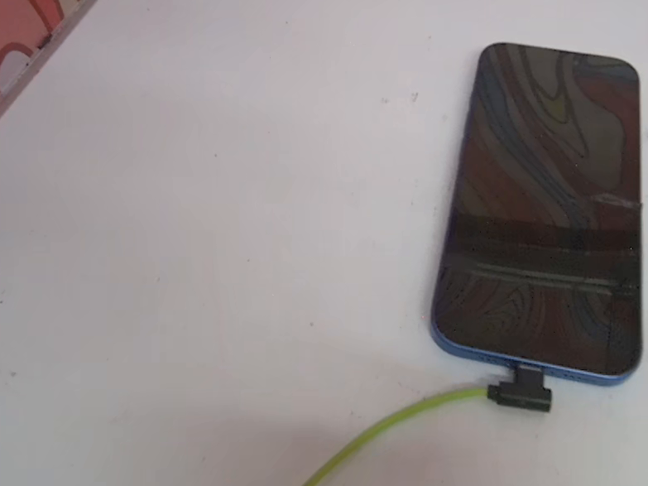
How far apart are the spot at [494, 20] and the spot at [113, 56] in real space, point to point (centimetres)?

18.5cm

Work out how far the spot at [608, 266] is from the camera's viewpoint. (Unit: centimetres)

18.5cm

How far away from the viewer does the spot at [113, 56] sit (centimetres)?

28.6cm

